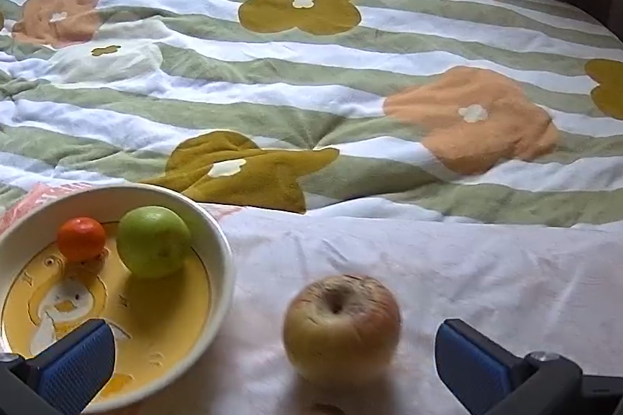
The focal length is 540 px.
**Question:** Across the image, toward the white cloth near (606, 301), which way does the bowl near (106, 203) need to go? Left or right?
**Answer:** right

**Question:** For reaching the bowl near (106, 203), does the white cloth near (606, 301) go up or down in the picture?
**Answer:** up

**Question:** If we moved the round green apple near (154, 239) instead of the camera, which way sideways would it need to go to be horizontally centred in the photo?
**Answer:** right

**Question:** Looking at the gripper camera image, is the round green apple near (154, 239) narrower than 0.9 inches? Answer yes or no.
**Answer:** No

